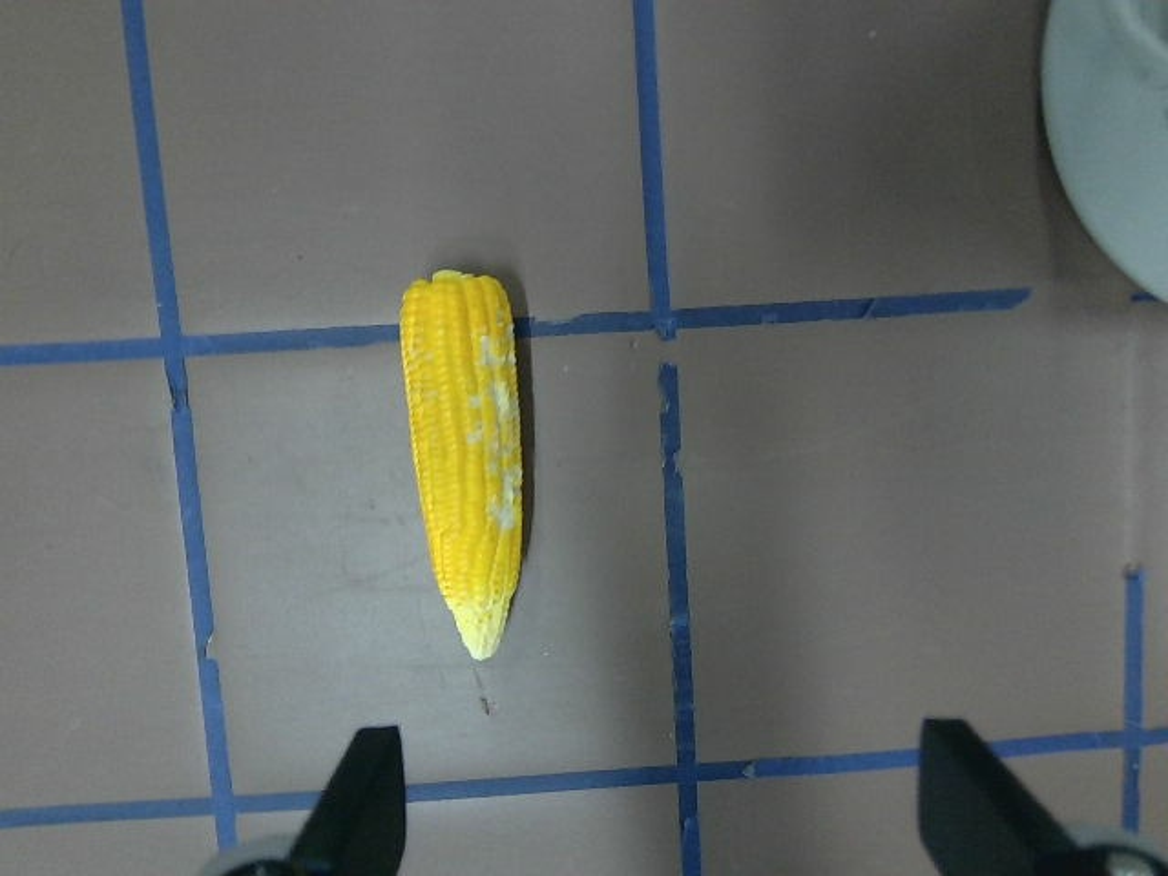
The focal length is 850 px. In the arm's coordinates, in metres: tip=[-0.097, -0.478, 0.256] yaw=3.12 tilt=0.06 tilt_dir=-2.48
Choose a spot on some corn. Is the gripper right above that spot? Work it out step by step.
Corn: at (457, 318)
Where the gripper would land: (593, 514)
Error right in the picture ≈ -0.059 m
Error up in the picture ≈ 0.097 m
Picture right, in the arm's axes = (cos(yaw), sin(yaw)) = (cos(3.12), sin(3.12)) = (-1.000, 0.022)
Picture up, in the arm's axes = (-sin(yaw), cos(yaw)) = (-0.022, -1.000)
Move = error right × picture right + error up × picture up = -0.059 × (-1.000, 0.022) + 0.097 × (-0.022, -1.000) = (0.057, -0.098) m
Target = tip + move = (-0.097, -0.478) + (0.057, -0.098) = (-0.040, -0.576) m
Distance to move = √(0.057² + (-0.098)²) = 0.113 m
Lined up (within 0.02 m)? 0.113 ≥ 0.02, so no
